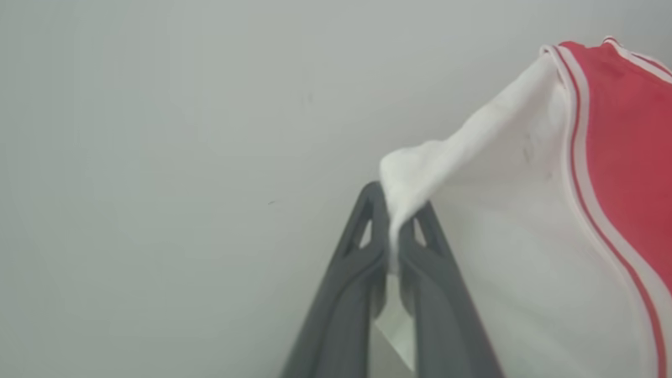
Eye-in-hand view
The depth of the pale wall at x=124, y=85 is 46.5 cm.
The depth of the spot at x=39, y=116 is 46.7 cm.
The depth of the spot at x=250, y=195 is 55.1 cm.
The depth of the spot at x=272, y=67 is 47.8 cm.
The depth of the spot at x=153, y=3 is 43.1 cm.
The depth of the spot at x=514, y=28 is 49.5 cm.
In this image, the depth of the spot at x=88, y=89 is roughly 46.2 cm.
The distance of the pale wall at x=124, y=85 from the spot at x=265, y=106 is about 14.4 cm.
